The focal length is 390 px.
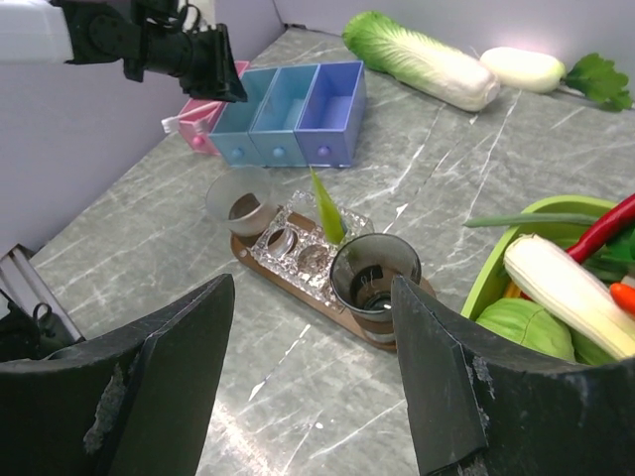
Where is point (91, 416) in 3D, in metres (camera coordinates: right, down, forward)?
(-0.037, 0.029, 0.061)

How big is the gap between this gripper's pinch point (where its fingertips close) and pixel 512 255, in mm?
297

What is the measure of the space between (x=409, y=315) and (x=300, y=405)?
366 millimetres

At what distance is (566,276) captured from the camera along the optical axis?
1.134 ft

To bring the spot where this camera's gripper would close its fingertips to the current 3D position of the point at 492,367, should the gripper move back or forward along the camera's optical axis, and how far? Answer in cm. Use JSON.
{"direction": "back", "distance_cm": 8.6}

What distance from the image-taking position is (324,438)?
0.414 m

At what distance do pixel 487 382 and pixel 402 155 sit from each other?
564 mm

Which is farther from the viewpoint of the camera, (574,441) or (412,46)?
(412,46)

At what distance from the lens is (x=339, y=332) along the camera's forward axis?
473 mm

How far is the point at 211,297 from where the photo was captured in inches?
4.81

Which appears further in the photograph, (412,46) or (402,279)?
(412,46)

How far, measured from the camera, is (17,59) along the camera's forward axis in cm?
36.1

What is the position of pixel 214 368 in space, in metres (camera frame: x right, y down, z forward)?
(-0.035, 0.043, 0.125)

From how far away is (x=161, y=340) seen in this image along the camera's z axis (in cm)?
8.6

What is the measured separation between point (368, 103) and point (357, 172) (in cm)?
15.5

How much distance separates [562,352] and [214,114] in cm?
59.1

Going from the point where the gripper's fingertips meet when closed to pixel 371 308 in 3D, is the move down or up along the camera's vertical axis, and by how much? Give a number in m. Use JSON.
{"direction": "down", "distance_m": 0.058}

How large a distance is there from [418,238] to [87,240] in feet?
1.828

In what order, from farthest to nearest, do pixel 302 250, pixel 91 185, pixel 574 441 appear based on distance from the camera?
pixel 91 185 > pixel 302 250 > pixel 574 441

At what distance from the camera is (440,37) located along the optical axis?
2.246 feet

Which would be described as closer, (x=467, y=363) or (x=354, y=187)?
(x=467, y=363)

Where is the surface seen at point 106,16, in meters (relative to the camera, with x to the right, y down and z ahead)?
(-0.222, -0.224, 0.393)

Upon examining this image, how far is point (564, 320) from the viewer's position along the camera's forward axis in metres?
0.344

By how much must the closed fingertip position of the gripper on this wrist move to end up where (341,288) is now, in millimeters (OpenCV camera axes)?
(22, 31, 221)

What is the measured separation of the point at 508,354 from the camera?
0.075 metres

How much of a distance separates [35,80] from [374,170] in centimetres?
55.7

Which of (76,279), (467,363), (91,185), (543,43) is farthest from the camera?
(91,185)
